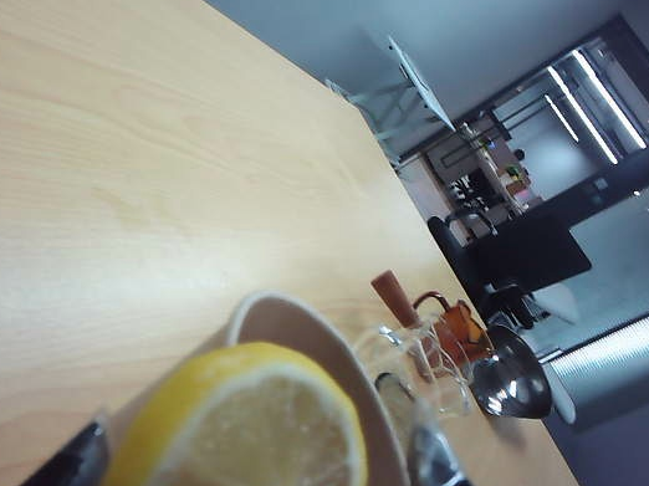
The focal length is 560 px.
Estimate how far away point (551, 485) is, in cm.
71.3
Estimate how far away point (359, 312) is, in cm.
47.7
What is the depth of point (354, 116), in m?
0.96
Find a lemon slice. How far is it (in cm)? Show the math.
Pixel: (248, 433)
Edge pixels: (129, 430), (359, 430)
Apparent span = 359 - 129 = 230 px
Real span ≈ 4.3 cm
Distance = focal length × real span / apparent span = 560 × 4.3 / 230 = 10.5 cm
